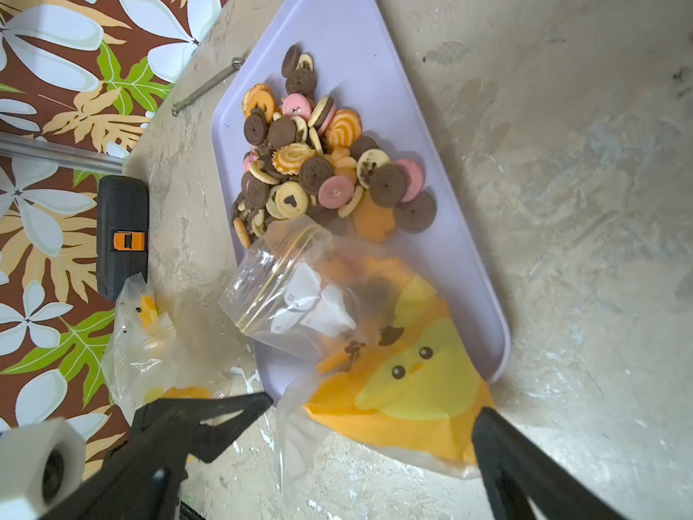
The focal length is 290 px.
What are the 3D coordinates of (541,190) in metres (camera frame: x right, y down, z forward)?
(0.117, -0.039, 0.184)

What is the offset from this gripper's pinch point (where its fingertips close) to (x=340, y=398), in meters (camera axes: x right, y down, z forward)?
(0.001, 0.020, 0.064)

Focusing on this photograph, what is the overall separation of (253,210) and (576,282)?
257 mm

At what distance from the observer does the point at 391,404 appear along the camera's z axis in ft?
0.510

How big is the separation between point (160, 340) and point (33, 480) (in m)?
0.373

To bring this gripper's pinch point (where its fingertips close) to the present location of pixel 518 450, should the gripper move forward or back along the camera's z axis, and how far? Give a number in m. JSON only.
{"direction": "back", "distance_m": 0.017}

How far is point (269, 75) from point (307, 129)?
4.79 inches

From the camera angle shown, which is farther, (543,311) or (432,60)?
(432,60)

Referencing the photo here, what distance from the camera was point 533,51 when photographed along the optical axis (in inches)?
7.31

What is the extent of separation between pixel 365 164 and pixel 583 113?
13.5 cm

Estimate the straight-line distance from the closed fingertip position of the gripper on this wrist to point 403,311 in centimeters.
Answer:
10.6

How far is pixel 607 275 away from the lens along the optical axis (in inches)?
6.57

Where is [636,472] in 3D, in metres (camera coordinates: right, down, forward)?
(0.150, 0.103, 0.161)

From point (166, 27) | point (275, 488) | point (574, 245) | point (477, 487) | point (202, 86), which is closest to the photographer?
point (574, 245)

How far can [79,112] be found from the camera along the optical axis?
1.930 feet

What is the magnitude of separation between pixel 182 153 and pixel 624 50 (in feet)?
1.815

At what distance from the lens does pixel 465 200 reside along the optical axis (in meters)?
0.210

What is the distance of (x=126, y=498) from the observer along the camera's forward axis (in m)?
0.065

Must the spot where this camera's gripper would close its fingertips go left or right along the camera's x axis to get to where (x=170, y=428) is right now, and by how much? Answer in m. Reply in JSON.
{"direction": "left", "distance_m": 0.046}

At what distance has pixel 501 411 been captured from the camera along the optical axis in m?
0.199

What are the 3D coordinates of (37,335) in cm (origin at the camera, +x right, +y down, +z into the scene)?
(-68.0, 15.4, 59.8)

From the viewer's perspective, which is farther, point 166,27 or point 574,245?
point 166,27

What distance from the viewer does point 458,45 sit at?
212 millimetres

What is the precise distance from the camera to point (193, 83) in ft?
1.548

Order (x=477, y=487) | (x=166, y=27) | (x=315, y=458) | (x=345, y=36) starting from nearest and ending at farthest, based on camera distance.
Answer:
(x=477, y=487), (x=345, y=36), (x=315, y=458), (x=166, y=27)

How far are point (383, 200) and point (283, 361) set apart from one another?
20.9 cm
